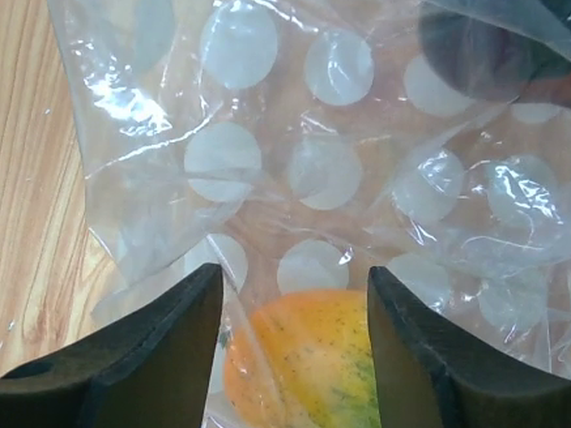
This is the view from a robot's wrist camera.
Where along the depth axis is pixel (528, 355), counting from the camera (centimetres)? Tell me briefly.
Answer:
The z-distance from the camera to pixel (528, 355) is 20.2 cm.
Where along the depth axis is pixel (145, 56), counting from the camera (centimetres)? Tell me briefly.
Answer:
The z-distance from the camera to pixel (145, 56) is 21.3 cm.
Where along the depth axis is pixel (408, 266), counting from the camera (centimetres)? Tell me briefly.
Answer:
The z-distance from the camera to pixel (408, 266) is 20.5 cm.
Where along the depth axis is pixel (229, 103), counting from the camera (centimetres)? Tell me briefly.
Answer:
The z-distance from the camera to pixel (229, 103) is 21.0 cm.
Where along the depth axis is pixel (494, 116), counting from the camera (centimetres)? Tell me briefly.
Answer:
The z-distance from the camera to pixel (494, 116) is 19.9 cm.
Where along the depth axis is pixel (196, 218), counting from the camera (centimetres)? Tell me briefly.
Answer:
The z-distance from the camera to pixel (196, 218) is 21.4 cm.
